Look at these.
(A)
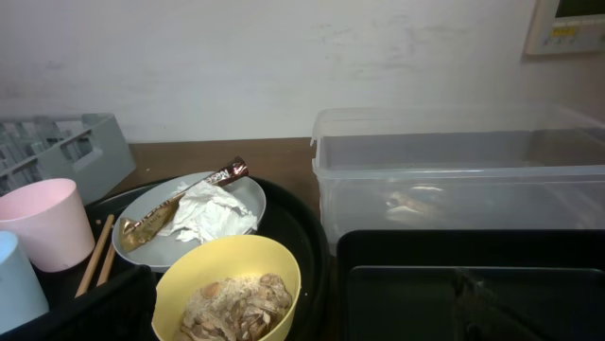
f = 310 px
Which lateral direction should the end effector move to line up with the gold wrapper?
Left
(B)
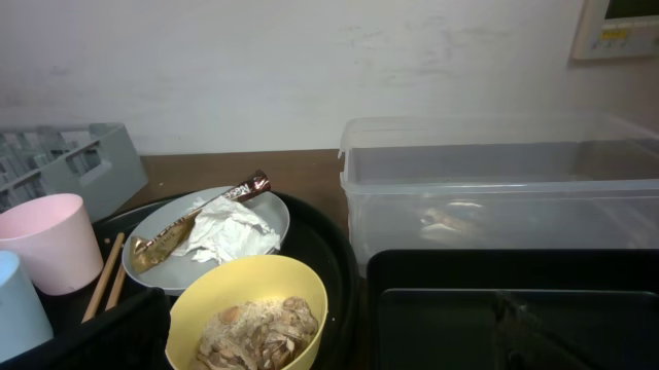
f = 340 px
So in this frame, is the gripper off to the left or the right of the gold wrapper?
Right
